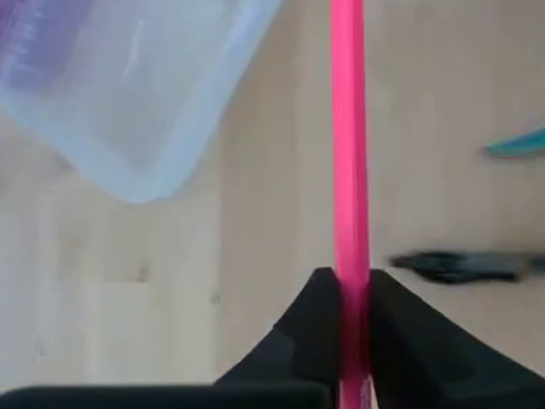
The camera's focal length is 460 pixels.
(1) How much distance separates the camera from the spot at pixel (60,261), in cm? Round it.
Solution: 31 cm
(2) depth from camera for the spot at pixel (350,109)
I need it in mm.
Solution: 96 mm
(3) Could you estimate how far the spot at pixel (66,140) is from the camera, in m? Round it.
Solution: 0.26 m
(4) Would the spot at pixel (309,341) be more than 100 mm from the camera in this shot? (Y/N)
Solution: N
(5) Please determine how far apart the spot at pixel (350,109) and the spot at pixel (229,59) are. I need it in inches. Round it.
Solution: 6 in
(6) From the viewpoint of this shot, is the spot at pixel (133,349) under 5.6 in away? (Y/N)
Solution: N
